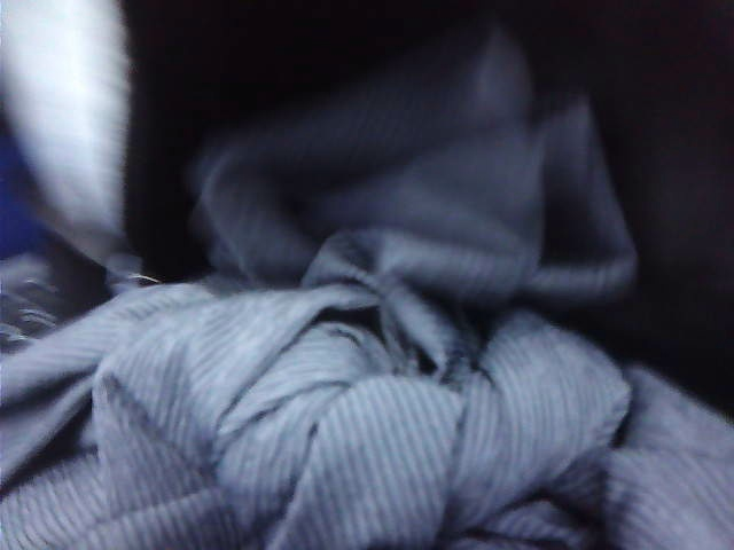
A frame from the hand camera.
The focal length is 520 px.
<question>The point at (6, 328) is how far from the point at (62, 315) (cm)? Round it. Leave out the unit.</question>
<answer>3</answer>
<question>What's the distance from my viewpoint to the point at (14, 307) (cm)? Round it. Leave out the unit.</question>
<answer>36</answer>
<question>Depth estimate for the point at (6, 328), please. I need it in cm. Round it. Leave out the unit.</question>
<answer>34</answer>
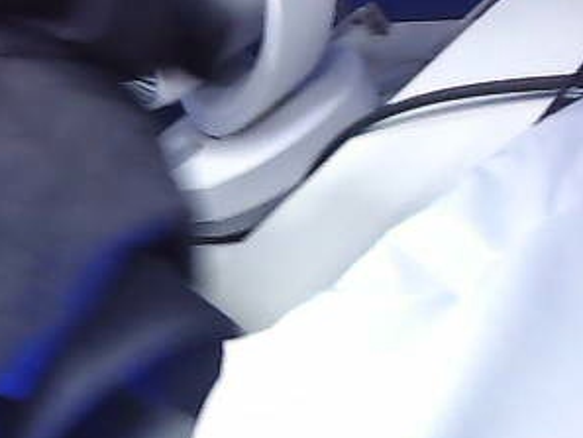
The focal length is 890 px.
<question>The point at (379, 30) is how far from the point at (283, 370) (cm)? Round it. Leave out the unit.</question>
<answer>57</answer>
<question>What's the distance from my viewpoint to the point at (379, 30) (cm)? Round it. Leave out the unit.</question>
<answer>81</answer>
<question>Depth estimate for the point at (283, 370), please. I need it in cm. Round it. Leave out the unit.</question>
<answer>29</answer>
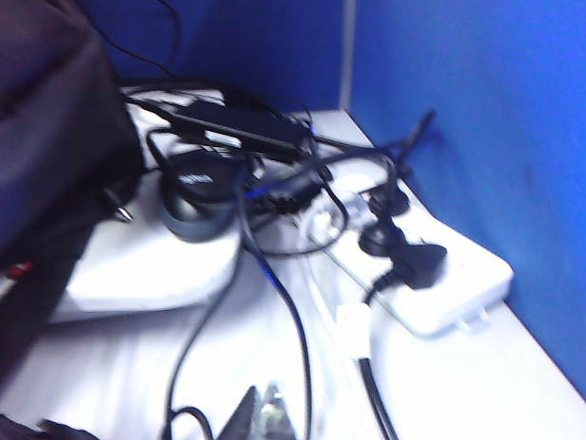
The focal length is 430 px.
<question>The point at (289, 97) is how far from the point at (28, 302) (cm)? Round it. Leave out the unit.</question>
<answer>55</answer>
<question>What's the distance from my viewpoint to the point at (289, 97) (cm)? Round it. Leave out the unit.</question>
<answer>71</answer>
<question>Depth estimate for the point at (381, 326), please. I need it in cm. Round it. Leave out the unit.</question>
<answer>31</answer>
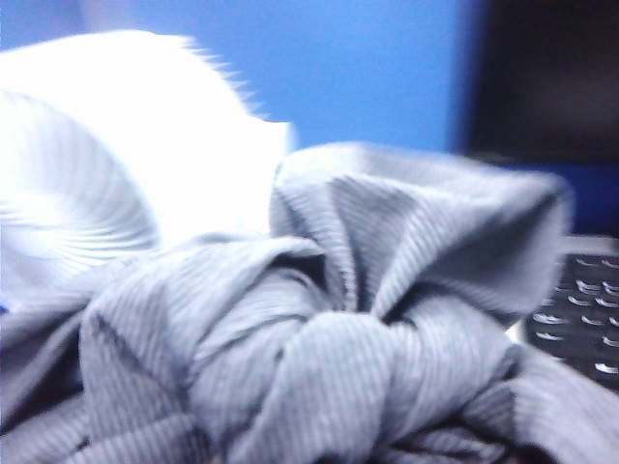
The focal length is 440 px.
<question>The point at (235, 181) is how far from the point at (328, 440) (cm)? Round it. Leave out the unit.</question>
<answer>21</answer>
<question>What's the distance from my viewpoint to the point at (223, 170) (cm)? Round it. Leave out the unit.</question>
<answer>28</answer>
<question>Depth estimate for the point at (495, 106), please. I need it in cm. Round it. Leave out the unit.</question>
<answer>31</answer>
